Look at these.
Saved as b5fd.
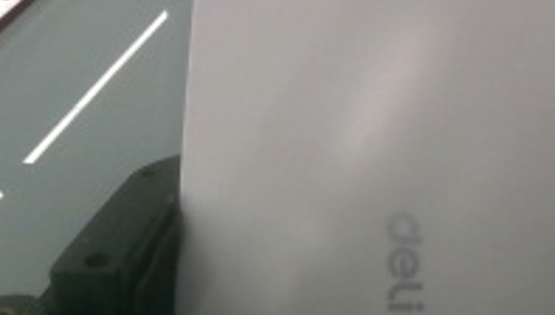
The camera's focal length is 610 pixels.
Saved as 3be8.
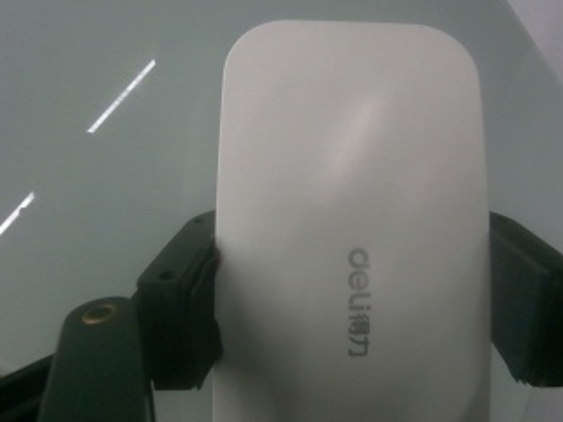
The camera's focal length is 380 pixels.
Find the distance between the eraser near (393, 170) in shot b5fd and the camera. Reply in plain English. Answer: As far as I can tell, the eraser near (393, 170) in shot b5fd is 80 millimeters from the camera.
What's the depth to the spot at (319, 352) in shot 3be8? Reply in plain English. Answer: The camera is separated from the spot at (319, 352) in shot 3be8 by 80 millimeters.
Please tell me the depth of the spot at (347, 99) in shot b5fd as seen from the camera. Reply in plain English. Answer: Looking through the camera, the spot at (347, 99) in shot b5fd is about 82 millimeters away.
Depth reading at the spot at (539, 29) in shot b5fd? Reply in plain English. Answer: The spot at (539, 29) in shot b5fd has a depth from the camera of 84 millimeters.
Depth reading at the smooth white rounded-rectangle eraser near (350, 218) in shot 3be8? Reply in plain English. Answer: The range from the camera to the smooth white rounded-rectangle eraser near (350, 218) in shot 3be8 is 82 millimeters.
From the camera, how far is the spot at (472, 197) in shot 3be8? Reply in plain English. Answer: The camera is separated from the spot at (472, 197) in shot 3be8 by 84 millimeters.
